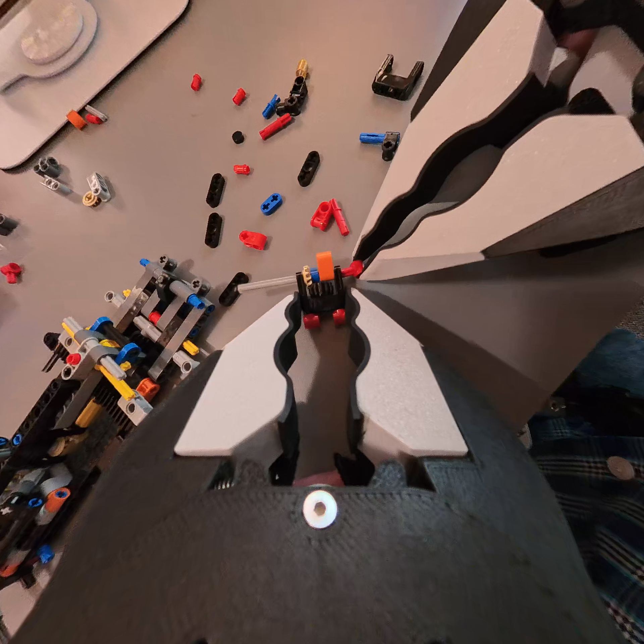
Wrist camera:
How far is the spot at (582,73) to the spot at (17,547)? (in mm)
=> They're about 312 millimetres apart.
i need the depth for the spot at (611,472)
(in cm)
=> It's about 13.2 centimetres away.
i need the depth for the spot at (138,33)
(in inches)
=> About 9.0 inches.
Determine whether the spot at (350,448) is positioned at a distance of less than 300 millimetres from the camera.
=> yep
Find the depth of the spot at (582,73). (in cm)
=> Its depth is about 8.2 centimetres.
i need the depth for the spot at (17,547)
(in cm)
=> Somewhere near 14.1 centimetres.
